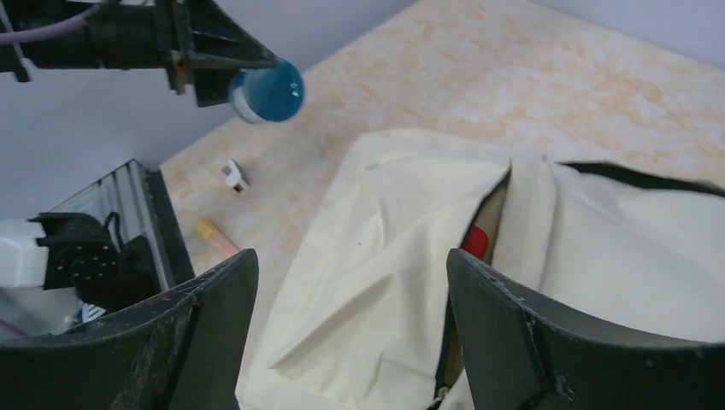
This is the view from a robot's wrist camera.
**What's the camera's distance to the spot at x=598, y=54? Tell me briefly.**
Seen from the camera, the spot at x=598, y=54 lies at a depth of 52.8 cm.

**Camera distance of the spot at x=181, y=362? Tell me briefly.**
In this image, the depth of the spot at x=181, y=362 is roughly 8.4 cm.

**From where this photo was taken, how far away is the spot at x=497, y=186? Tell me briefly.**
The z-distance from the camera to the spot at x=497, y=186 is 28.8 cm.

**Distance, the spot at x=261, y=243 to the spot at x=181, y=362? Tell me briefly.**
Taking depth into account, the spot at x=261, y=243 and the spot at x=181, y=362 are 43.4 cm apart.

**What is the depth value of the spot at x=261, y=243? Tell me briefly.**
The range from the camera to the spot at x=261, y=243 is 50.7 cm.

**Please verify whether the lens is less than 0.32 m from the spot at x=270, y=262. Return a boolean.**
false

